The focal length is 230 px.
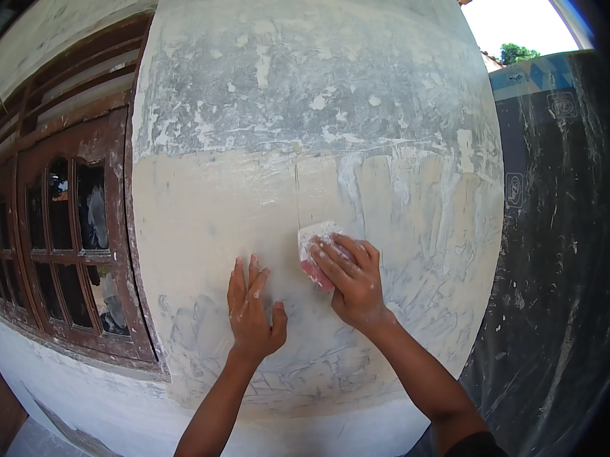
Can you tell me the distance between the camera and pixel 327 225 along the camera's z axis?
36.2 cm

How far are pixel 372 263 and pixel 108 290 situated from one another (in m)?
0.575

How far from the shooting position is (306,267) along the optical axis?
31.3 cm

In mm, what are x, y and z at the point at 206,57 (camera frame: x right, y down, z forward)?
(-172, -321, 318)

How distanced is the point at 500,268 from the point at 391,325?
487 millimetres

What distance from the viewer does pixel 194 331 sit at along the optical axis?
397mm

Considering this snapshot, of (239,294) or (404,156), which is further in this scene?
(404,156)

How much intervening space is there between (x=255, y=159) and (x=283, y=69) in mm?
180

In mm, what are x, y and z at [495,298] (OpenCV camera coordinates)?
(576, 201, 500)

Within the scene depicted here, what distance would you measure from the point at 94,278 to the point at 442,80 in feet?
3.159

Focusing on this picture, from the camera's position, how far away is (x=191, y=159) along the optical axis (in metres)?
0.350

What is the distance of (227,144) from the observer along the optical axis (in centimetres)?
35.9

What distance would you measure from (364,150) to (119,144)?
0.491m

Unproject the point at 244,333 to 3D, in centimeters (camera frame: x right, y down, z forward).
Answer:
(-8.9, 16.0, 32.1)

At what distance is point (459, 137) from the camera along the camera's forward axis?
0.433 meters

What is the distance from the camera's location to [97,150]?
33.4 centimetres

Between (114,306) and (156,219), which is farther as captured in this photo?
(114,306)

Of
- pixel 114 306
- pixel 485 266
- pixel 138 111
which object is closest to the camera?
pixel 138 111

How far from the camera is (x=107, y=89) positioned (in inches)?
14.02

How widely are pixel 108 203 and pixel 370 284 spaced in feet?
1.685

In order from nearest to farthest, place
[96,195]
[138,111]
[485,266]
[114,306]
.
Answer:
1. [138,111]
2. [96,195]
3. [114,306]
4. [485,266]

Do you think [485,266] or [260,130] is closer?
[260,130]

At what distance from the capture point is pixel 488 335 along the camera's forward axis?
49.5 centimetres
